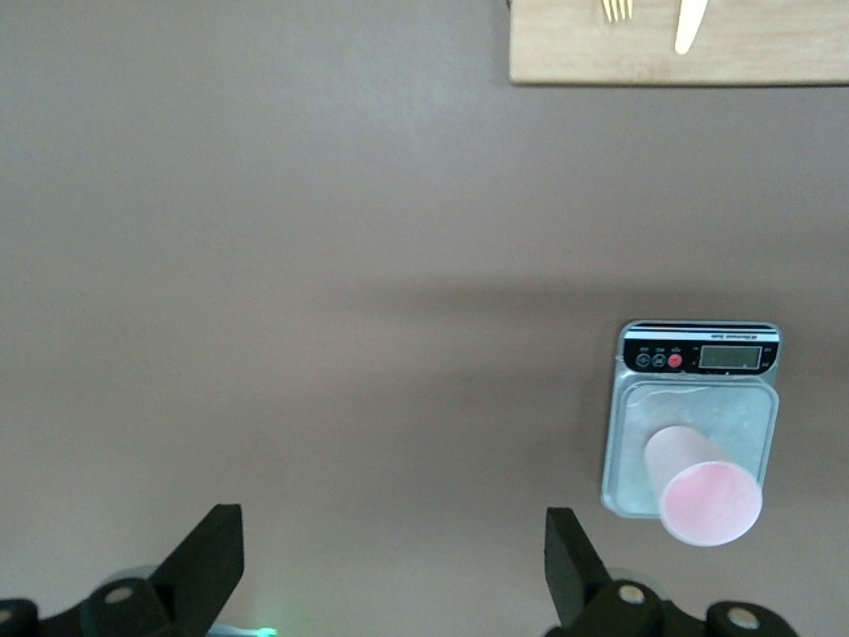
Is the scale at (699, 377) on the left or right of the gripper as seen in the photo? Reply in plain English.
Right!

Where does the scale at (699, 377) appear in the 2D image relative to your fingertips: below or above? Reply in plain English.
In the 2D image, the scale at (699, 377) is above the fingertips.

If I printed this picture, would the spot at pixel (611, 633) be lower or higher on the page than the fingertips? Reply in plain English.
The spot at pixel (611, 633) is lower in the picture.

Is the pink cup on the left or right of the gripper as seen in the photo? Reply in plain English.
Right!

